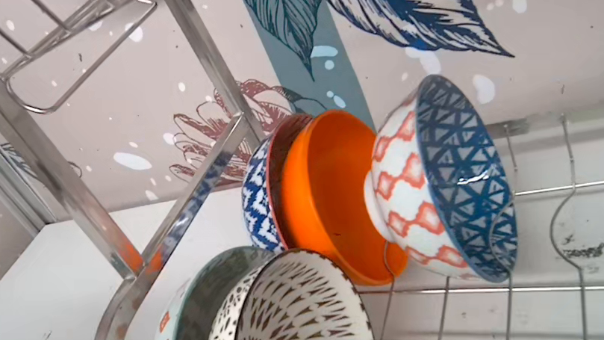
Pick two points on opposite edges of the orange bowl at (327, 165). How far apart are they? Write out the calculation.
True size: about 10.0 cm
Edge pixels: (312, 120), (354, 281)
Size in pixels = sqrt((354 - 312)^2 + (281 - 120)^2) = 166 px
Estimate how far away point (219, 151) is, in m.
0.360
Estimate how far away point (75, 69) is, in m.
0.680
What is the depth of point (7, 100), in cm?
23.6
